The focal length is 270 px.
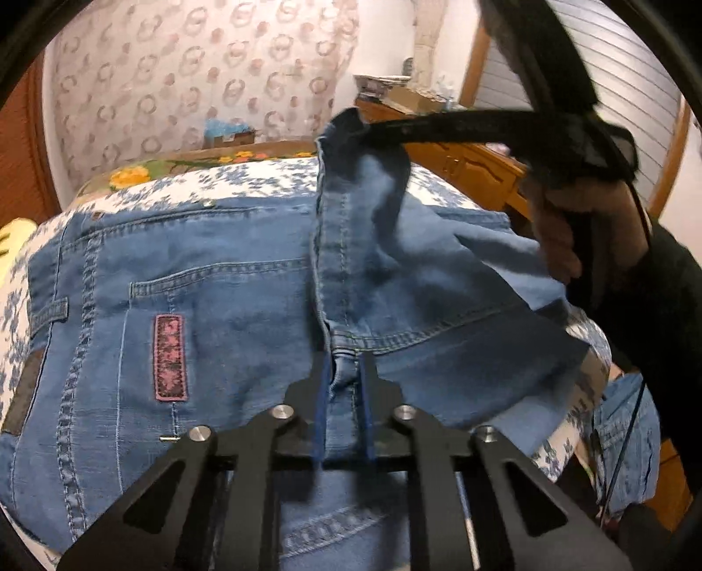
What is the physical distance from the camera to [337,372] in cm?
11.3

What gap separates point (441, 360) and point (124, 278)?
18.8 cm

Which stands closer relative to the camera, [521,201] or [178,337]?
[178,337]

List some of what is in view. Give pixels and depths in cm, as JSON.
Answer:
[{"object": "wooden dresser", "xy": [474, 167], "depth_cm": 113.6}]

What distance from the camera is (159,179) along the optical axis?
0.906ft

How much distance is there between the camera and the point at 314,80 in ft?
4.852

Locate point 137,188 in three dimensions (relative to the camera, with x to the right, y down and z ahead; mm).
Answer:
(-269, -139, 258)

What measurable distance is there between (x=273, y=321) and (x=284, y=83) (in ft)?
6.507

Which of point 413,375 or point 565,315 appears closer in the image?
point 413,375

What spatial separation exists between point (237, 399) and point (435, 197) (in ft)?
1.160

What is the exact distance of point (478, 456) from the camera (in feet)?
0.186

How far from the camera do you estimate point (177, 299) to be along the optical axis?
127mm

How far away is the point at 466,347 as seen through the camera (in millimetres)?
138

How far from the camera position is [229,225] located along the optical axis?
16.9 centimetres

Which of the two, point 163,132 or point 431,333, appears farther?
point 163,132

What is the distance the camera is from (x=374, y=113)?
1.627m

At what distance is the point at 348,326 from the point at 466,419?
7.6 cm

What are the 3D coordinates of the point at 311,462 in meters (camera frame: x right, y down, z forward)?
(-0.009, 0.045, 0.062)
